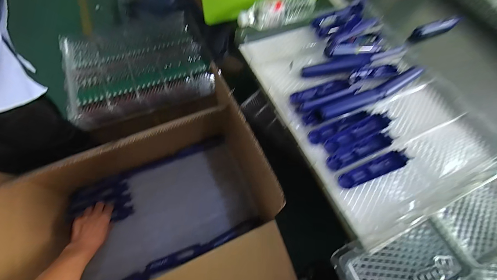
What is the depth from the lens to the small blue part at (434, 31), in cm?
69.6
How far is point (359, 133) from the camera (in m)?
0.468
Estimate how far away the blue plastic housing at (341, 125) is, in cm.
47.9
